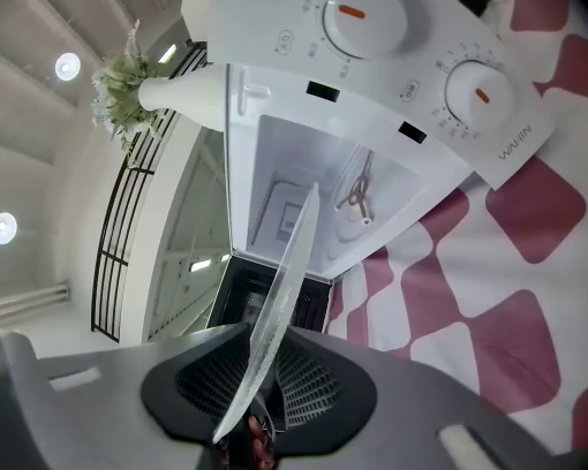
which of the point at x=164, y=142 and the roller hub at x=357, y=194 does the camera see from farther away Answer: the point at x=164, y=142
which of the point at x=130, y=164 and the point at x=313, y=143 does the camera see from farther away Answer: the point at x=130, y=164
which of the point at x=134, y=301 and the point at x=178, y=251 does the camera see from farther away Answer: the point at x=178, y=251
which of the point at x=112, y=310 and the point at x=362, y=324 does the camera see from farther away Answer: the point at x=112, y=310
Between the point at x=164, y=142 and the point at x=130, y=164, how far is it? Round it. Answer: 69 centimetres
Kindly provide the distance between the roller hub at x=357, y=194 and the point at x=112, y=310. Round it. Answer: 397 centimetres
